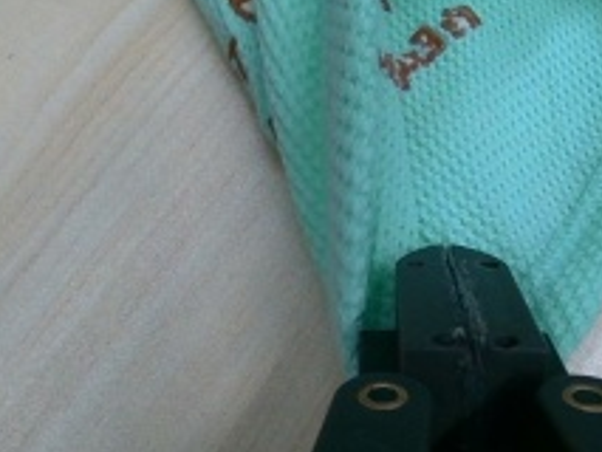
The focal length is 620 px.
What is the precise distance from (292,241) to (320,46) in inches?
1.42

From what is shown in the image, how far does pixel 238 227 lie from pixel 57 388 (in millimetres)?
41

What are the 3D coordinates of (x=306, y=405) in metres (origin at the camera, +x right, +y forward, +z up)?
(0.001, 0.107, -0.031)

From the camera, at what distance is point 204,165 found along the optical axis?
0.409 feet

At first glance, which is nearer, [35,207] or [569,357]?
[569,357]

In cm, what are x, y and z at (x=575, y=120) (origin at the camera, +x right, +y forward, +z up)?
(5.2, 11.1, 2.0)

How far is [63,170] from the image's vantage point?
0.124 m

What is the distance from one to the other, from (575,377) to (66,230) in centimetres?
9.2

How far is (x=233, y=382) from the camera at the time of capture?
108 millimetres

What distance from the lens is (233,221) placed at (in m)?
0.120

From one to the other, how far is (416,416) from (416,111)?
6.0 cm

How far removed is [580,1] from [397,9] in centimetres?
4.0

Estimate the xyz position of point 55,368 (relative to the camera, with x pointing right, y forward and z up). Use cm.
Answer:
(-4.1, 11.0, -2.4)

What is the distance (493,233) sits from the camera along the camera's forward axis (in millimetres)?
99

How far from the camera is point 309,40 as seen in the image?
4.09 inches

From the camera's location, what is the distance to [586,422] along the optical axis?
0.196 feet

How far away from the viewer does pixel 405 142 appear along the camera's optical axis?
104 millimetres

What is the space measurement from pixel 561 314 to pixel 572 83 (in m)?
0.049

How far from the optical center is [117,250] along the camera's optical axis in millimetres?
118

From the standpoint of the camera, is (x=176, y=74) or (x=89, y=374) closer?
(x=89, y=374)

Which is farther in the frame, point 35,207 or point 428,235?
point 35,207
